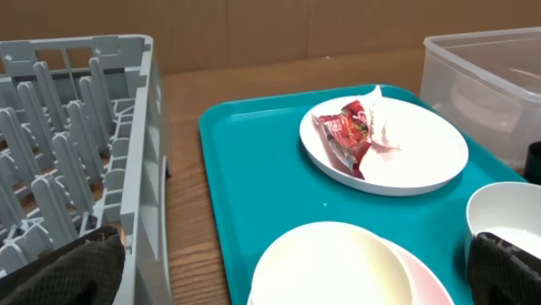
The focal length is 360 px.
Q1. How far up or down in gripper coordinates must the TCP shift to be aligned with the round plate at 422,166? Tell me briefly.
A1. Move the gripper 14.2 cm down.

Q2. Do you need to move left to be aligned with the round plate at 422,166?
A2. no

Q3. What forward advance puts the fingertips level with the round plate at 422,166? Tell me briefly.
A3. Close to 25.2 cm.

